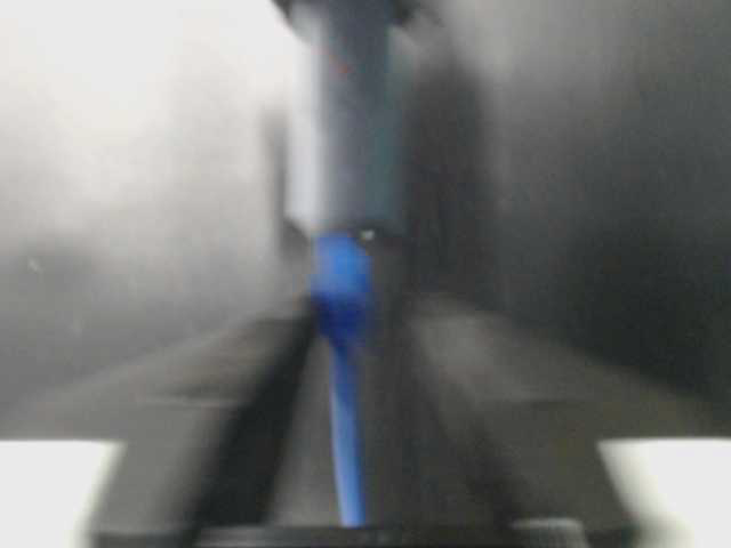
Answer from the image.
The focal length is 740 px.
**Question:** Tell me how far it is between the spot at (274, 121) and the spot at (56, 292). (in inches) Digits only.
**Answer:** 3.2

**Question:** Tell me how far it is between the spot at (226, 137) and the spot at (402, 320). (in inches) Digits only.
**Answer:** 3.0

**Question:** Tell me how far it is between the spot at (532, 164) and the spot at (153, 206). (in inches) Digits only.
**Answer:** 4.4

**Question:** Depth to the spot at (226, 137), please. (in inches) Digits only.
**Answer:** 8.7

**Question:** What's the range from the camera to the spot at (274, 121) (inches)? Digits only.
**Answer:** 8.8

**Question:** What is the depth value of the spot at (544, 331) (inches)? Digits only.
**Answer:** 8.0

**Question:** How far does the camera sit from the spot at (153, 206) (inches)? Digits only.
**Answer:** 8.6

